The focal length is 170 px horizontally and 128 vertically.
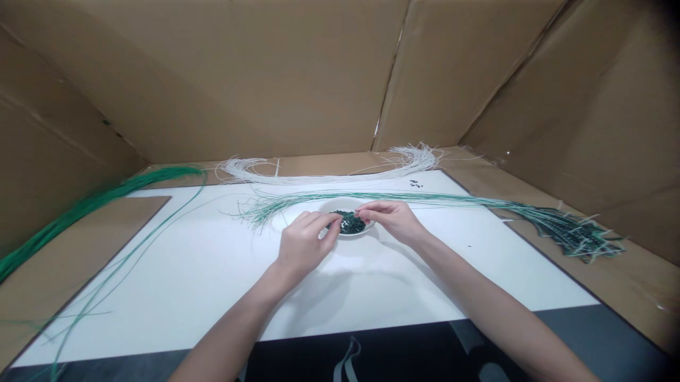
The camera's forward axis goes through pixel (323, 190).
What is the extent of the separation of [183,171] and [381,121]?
66.8cm

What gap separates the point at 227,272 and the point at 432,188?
1.702 ft

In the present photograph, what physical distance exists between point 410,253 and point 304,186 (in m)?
0.31

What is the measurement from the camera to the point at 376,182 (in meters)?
0.47

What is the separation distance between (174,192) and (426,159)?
0.76 meters

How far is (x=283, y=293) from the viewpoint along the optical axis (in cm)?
19.7

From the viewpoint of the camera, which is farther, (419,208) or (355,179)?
(355,179)

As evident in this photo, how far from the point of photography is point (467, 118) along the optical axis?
55.5 centimetres

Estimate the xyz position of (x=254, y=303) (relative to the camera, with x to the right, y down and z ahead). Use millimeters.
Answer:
(-78, 171, 191)

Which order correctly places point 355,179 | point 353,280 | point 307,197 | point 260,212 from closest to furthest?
point 353,280 < point 260,212 < point 307,197 < point 355,179

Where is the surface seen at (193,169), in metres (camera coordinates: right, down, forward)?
(-0.411, -0.087, 0.537)

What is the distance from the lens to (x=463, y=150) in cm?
62.3

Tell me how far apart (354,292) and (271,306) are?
12.5 centimetres

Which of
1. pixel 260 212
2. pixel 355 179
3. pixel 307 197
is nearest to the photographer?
pixel 260 212

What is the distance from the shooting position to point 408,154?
58.9 centimetres

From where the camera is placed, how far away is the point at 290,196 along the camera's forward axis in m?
0.43

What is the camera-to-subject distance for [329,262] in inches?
11.52

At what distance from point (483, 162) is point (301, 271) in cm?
70.2

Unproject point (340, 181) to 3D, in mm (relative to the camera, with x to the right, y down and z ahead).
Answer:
(52, -36, 483)

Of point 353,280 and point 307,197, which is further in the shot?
point 307,197

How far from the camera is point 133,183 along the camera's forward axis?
19.11 inches

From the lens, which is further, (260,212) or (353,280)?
(260,212)

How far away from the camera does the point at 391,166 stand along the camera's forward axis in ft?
1.76
